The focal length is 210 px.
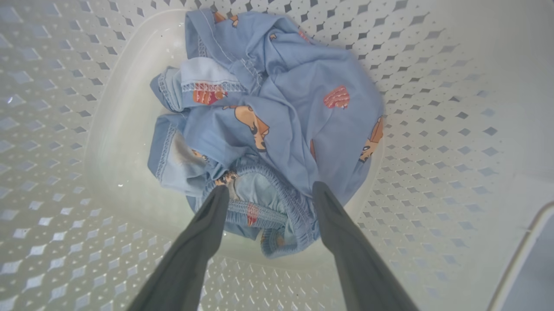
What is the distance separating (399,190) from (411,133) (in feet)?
0.161

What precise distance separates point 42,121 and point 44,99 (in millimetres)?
13

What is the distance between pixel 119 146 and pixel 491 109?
0.256 meters

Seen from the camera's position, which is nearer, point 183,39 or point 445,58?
point 445,58

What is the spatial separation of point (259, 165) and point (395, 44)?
0.370ft

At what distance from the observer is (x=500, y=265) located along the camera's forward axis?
10.7 centimetres

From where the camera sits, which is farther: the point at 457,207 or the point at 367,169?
the point at 367,169

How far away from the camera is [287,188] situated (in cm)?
14.5

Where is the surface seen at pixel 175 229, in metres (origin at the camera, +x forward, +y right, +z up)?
(0.177, -0.084, -0.068)

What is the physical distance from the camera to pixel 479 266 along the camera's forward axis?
115 millimetres

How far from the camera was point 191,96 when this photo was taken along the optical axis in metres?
0.136

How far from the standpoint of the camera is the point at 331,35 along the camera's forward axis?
0.461 ft

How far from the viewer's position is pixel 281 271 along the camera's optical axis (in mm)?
186

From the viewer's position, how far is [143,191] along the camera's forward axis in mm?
171

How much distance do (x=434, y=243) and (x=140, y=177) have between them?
22.6cm

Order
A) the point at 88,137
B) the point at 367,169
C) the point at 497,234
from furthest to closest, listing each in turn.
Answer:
the point at 367,169 > the point at 88,137 > the point at 497,234

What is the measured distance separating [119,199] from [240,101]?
127 millimetres

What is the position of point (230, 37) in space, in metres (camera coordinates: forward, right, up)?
(0.151, -0.032, 0.081)

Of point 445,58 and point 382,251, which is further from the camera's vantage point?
point 382,251

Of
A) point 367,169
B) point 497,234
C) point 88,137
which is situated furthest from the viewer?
point 367,169

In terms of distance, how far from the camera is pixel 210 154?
0.131 m

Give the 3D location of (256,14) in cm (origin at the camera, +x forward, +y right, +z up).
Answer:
(14.3, -1.2, 9.2)

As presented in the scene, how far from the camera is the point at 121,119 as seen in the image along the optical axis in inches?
6.41
